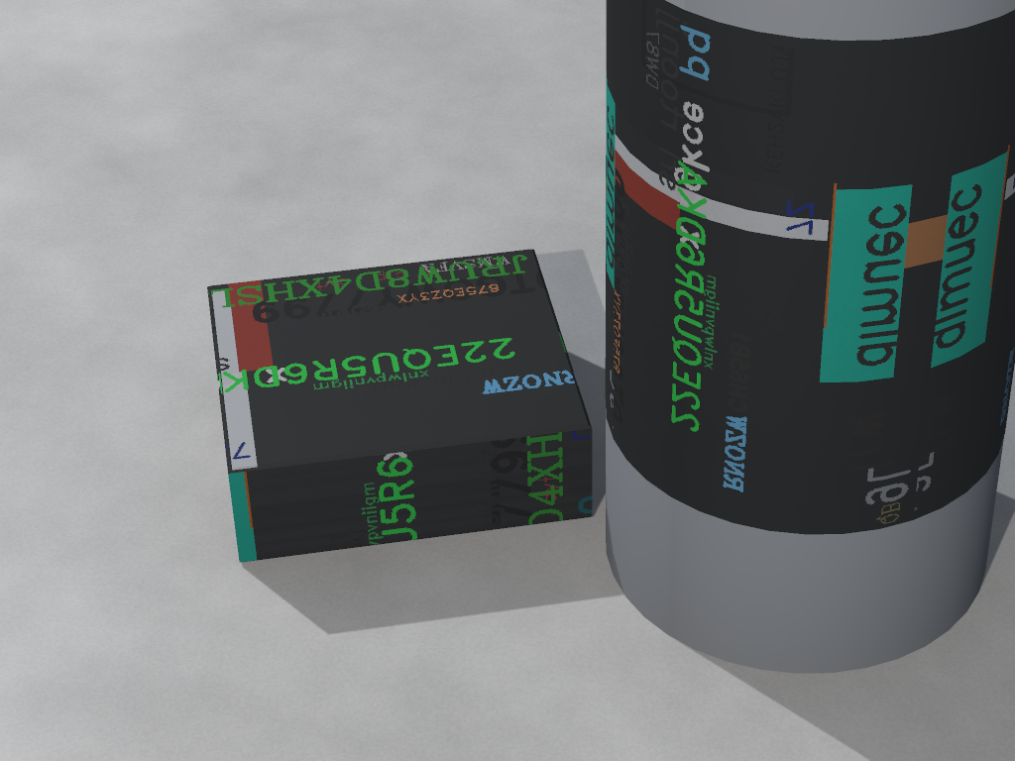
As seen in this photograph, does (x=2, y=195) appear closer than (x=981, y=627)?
No

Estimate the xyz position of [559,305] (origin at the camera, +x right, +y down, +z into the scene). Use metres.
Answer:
(0.014, -0.020, 0.606)

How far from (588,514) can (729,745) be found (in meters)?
0.08

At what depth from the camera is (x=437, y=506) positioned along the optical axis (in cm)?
52.6

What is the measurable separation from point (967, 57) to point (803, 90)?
0.098 ft

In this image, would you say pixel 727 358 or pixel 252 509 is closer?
pixel 727 358

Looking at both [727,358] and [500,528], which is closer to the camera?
[727,358]

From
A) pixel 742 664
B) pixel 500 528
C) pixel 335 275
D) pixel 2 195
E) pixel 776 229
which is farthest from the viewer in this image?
pixel 2 195

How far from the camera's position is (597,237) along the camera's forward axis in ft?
2.07

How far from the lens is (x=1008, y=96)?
41.9cm

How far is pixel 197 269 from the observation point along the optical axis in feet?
2.05

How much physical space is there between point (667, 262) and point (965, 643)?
119 mm

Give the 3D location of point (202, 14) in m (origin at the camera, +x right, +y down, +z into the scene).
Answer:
(-0.100, -0.120, 0.742)

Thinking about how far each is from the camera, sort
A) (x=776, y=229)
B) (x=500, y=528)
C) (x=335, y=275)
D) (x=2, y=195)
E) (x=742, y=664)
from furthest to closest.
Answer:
(x=2, y=195) → (x=335, y=275) → (x=500, y=528) → (x=742, y=664) → (x=776, y=229)

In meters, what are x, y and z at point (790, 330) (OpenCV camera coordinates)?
(0.055, -0.010, 0.439)

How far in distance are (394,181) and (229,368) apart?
0.439ft

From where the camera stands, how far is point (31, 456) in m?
0.56

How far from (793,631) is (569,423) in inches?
2.86

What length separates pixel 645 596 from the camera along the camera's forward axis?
1.655ft

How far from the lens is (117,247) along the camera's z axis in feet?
2.08

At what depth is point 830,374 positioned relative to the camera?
44.4 centimetres

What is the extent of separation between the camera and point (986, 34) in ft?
1.33

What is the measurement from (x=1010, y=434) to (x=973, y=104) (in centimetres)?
16.2
